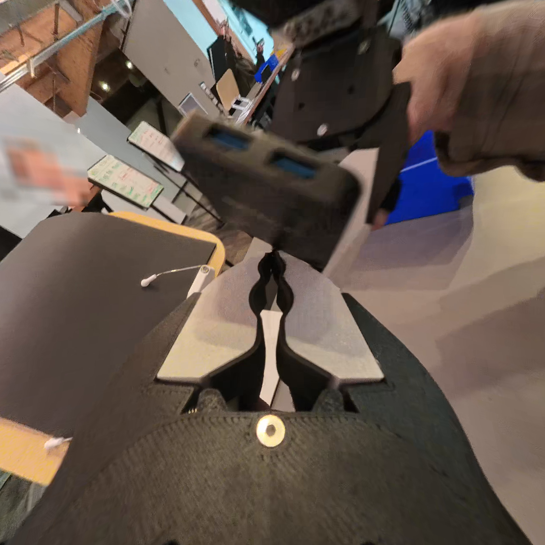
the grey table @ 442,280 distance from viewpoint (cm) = 28
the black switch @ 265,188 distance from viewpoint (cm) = 6
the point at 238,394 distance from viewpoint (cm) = 7
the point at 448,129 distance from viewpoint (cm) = 18
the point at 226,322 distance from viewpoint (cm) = 8
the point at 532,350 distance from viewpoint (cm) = 20
